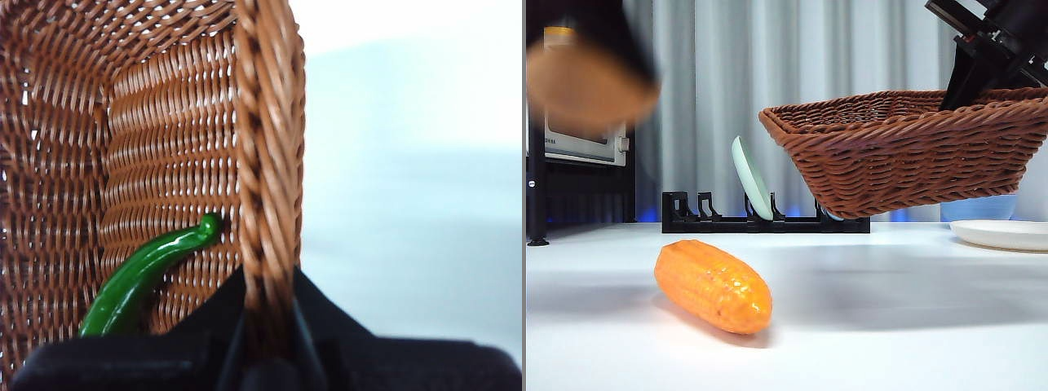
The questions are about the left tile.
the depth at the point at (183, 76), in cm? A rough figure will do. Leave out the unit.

21

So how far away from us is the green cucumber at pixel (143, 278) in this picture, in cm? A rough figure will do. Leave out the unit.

19

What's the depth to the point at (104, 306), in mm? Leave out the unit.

189

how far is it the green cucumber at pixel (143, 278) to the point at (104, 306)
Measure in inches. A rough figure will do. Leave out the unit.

1

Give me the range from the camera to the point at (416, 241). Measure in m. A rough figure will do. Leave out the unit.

0.25

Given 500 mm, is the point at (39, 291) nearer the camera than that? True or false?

true

